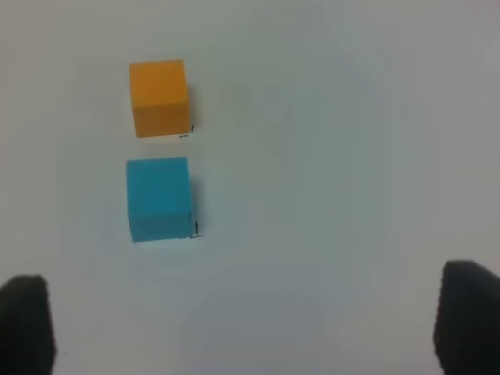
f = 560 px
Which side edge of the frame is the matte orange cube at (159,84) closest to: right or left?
left
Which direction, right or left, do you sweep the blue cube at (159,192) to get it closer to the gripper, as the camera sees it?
right
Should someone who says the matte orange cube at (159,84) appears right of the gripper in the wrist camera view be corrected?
yes
